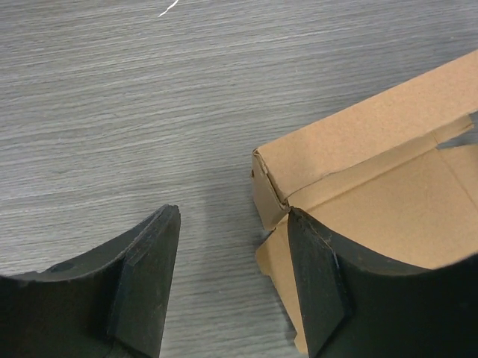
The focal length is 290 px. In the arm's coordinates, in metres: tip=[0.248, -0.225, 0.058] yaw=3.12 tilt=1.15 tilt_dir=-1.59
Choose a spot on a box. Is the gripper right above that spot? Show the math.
Box: at (366, 169)
Going straight down, the gripper lands at: (234, 226)
Gap right in the picture: about 0.087 m
Gap up in the picture: about 0.036 m
Picture right, in the arm's axes = (cos(yaw), sin(yaw)) = (cos(3.12), sin(3.12)) = (-1.000, 0.022)
Picture up, in the arm's axes = (-sin(yaw), cos(yaw)) = (-0.022, -1.000)
Move = gap right * picture right + gap up * picture up = 0.087 * (-1.000, 0.022) + 0.036 * (-0.022, -1.000) = (-0.088, -0.034) m
Goal = tip + move = (0.248, -0.225) + (-0.088, -0.034) = (0.160, -0.259) m
Distance to move = sqrt((-0.088)^2 + (-0.034)^2) = 0.094 m
Lined up (within 0.02 m)? 0.094 >= 0.02, so no
